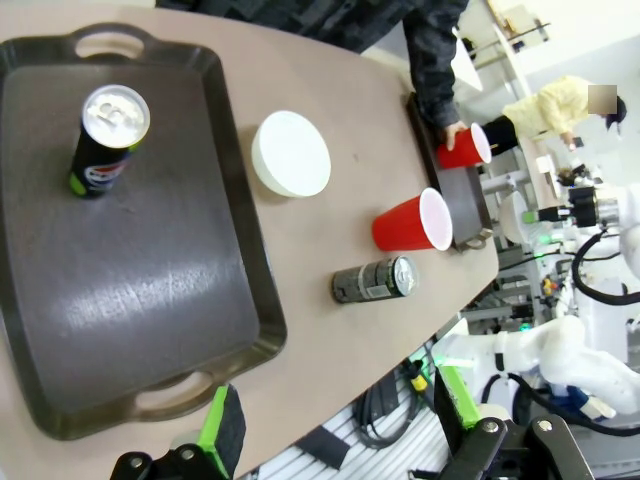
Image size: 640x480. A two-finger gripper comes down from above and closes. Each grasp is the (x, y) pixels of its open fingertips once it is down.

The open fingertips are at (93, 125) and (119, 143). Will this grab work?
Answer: No

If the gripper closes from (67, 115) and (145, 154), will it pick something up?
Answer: Yes

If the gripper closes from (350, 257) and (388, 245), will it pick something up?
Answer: No

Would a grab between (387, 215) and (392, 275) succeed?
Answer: No

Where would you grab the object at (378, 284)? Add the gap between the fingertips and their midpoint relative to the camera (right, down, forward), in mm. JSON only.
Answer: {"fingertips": [[382, 253], [391, 306]], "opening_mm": 69, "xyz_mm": [86, 43, 456]}

